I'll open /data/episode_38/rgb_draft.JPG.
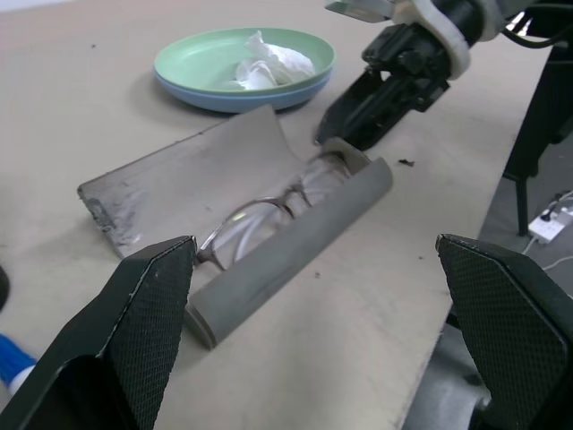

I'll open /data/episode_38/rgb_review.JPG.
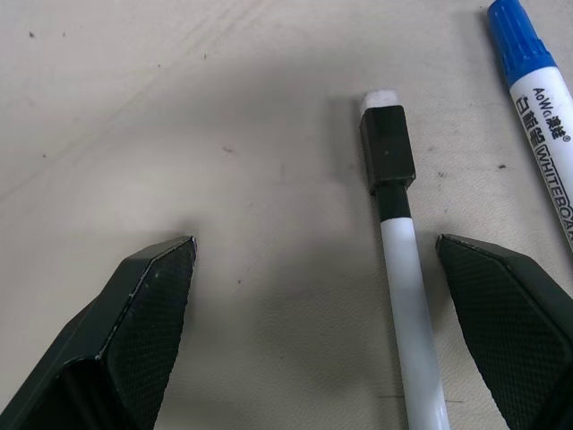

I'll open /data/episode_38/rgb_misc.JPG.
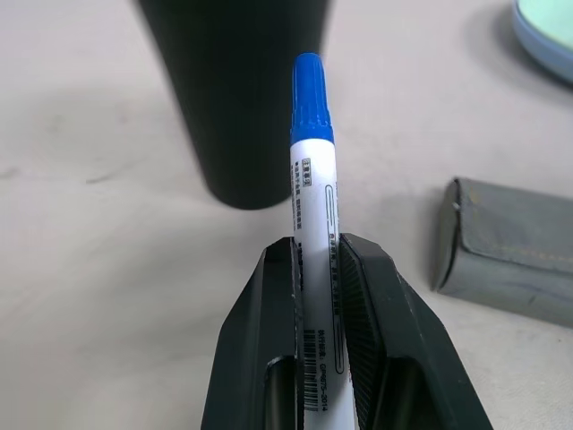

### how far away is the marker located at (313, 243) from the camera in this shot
9.3 centimeters

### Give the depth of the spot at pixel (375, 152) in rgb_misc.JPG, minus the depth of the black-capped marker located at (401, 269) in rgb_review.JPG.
12.3 centimeters

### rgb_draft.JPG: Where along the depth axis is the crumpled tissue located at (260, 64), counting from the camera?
33.0 centimeters

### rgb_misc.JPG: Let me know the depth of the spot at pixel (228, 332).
6.6 centimeters

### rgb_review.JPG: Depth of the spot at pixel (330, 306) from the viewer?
9.7 centimeters

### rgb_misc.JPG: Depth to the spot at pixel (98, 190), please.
19.3 centimeters

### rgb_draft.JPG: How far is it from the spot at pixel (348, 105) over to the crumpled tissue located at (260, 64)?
10.4 centimeters

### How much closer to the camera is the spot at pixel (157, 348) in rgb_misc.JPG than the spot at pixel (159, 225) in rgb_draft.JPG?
6.9 centimeters

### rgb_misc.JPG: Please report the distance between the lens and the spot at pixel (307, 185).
9.7 centimeters

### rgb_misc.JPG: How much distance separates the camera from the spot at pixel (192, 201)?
18.9 centimeters

